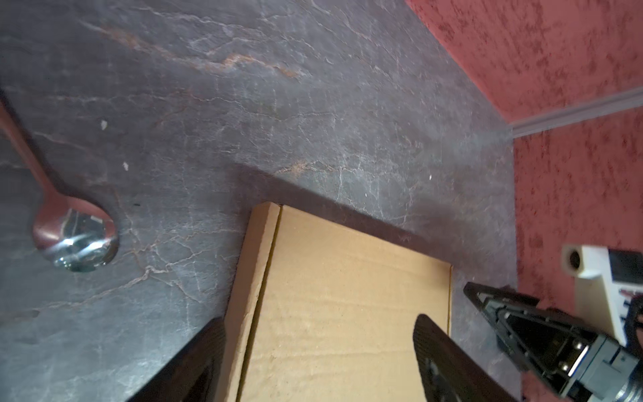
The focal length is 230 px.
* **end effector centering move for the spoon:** 15 centimeters left / 0 centimeters up.
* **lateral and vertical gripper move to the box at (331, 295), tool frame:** You'd move 1 centimeter right and 7 centimeters down.
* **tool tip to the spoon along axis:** 6 centimeters.
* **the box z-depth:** 20 centimeters.
